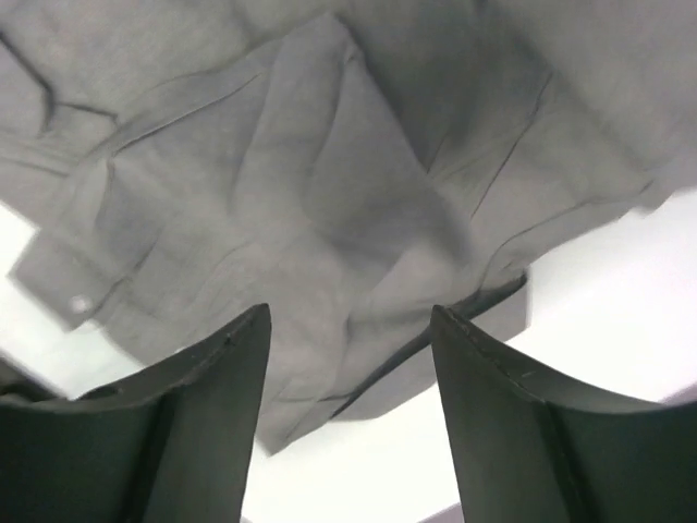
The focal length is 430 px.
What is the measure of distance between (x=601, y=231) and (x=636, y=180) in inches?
1.59

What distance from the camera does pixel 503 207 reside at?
0.940 feet

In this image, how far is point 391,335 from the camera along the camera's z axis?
1.058 ft

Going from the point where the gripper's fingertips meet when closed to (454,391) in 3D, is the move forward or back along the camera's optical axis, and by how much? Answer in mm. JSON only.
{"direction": "back", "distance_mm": 29}

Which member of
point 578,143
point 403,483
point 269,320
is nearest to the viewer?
point 269,320

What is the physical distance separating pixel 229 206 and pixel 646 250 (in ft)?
0.99

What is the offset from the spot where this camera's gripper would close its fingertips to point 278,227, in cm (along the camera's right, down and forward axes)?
(-4.5, -4.1, 13.3)

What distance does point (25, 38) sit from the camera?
0.762ft

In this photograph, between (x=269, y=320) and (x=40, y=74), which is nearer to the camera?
(x=269, y=320)

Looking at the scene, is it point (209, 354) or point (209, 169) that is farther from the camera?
point (209, 169)

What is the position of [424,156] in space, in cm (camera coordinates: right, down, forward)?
(4.6, -6.7, 27.0)

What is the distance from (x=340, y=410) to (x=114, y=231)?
0.21 metres

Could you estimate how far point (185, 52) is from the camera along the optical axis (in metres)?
0.24

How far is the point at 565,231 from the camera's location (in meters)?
0.31

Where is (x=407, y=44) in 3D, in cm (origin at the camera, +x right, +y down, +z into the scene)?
(3.3, -12.4, 24.4)

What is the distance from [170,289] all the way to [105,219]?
2.41 inches

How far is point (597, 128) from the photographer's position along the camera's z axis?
276mm

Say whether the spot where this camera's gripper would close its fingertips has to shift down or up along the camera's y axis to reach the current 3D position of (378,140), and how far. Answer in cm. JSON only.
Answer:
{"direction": "up", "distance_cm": 9.2}

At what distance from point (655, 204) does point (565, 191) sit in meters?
0.07

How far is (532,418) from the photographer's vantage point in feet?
0.22

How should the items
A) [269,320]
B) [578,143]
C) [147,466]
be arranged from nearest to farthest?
[147,466] → [269,320] → [578,143]

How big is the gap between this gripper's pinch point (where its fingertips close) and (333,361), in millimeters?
189

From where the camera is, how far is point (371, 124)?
0.26 m

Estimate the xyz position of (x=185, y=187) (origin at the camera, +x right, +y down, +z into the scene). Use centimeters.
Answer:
(-10.1, -4.7, 26.9)

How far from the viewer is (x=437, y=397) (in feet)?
1.21

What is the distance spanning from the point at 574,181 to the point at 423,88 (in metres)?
0.12

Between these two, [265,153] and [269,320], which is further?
[265,153]
